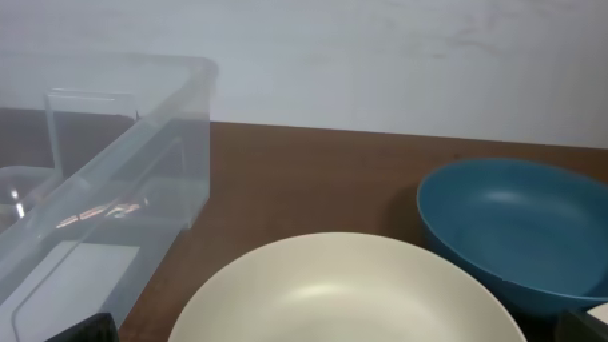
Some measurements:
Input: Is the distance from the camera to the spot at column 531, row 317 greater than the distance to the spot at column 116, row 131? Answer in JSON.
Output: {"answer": false}
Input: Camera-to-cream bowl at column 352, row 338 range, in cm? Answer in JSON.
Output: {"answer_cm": 29.6}
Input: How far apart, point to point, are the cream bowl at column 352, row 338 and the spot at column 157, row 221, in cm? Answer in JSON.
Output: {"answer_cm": 17.1}
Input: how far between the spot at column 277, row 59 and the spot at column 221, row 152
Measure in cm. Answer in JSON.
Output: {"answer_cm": 15.4}
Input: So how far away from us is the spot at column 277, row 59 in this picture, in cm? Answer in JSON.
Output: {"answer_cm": 59.9}
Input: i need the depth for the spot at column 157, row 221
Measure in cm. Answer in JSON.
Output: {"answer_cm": 33.9}
